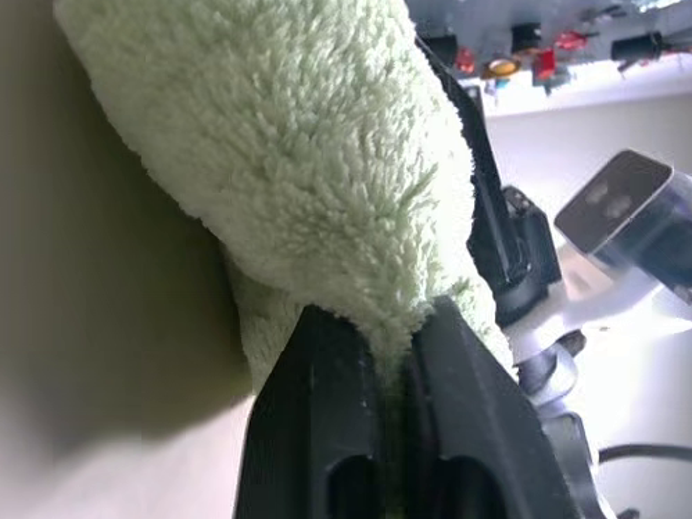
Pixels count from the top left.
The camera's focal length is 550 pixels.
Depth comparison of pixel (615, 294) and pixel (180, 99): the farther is pixel (615, 294).
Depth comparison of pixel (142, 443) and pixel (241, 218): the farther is pixel (142, 443).
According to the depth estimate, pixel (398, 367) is 7.2 centimetres from the camera.
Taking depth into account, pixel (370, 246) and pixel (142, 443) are 5.5 centimetres apart.
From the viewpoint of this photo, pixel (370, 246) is 7.1 centimetres away.
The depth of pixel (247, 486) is 6.2 centimetres.
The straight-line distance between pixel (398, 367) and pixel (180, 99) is 4.4 centimetres.
